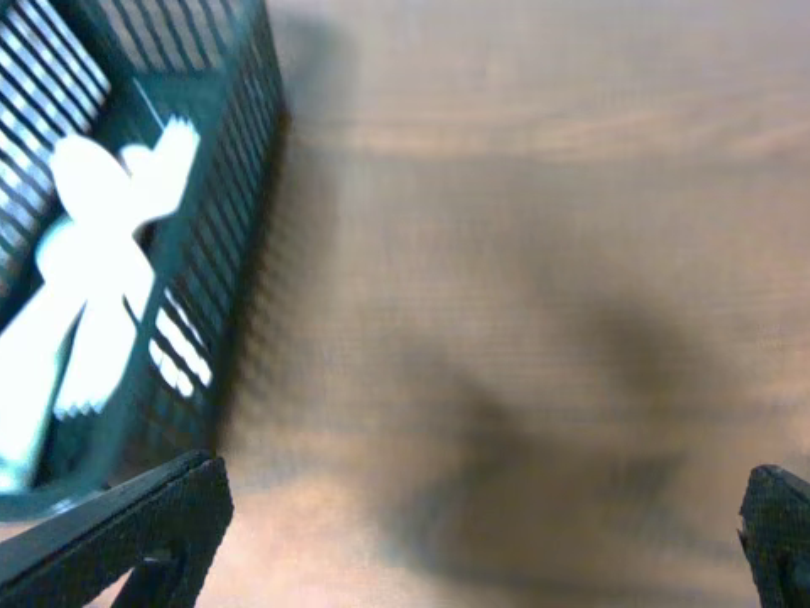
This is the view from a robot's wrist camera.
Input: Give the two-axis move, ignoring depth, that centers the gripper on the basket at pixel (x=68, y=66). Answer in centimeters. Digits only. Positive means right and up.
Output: [-22.9, +6.5]
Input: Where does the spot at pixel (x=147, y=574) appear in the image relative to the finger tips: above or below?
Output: below
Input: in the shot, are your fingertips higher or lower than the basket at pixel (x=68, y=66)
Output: lower
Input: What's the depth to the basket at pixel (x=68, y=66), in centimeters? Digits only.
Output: 29.9
